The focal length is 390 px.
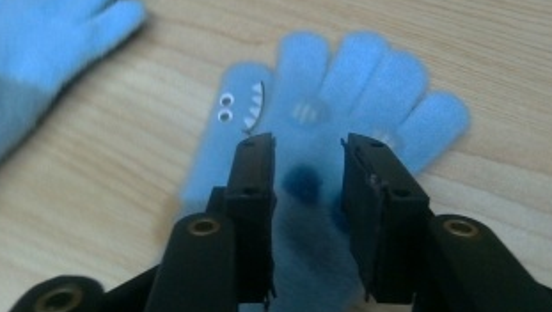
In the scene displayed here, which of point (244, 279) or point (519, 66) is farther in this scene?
point (519, 66)

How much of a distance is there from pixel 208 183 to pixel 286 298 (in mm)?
48

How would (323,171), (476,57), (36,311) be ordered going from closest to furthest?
(36,311) < (323,171) < (476,57)

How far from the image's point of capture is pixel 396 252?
0.077 m

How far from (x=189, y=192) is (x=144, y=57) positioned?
66 mm

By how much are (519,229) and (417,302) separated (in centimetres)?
7.7

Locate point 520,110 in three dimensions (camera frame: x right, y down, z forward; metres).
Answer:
(0.093, -0.017, 0.147)

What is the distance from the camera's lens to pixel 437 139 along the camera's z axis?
143 millimetres

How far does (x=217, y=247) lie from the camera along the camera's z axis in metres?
0.067

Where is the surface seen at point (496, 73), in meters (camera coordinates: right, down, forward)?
(0.088, -0.033, 0.154)

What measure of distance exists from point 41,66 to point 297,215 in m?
0.114

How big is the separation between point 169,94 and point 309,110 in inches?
2.27

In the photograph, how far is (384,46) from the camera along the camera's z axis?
15.9cm

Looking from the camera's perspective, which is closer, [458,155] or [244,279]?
[244,279]

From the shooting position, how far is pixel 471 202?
13.4cm

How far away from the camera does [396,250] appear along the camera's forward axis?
7.7 cm

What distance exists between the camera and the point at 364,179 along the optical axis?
0.281 ft

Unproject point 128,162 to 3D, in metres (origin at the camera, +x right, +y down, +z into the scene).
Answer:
(-0.056, 0.002, 0.146)

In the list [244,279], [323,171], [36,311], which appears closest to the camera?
[36,311]

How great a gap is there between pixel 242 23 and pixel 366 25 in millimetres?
54

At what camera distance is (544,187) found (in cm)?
13.5

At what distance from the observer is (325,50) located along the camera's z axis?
16.1 cm

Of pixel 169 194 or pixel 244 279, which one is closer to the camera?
pixel 244 279
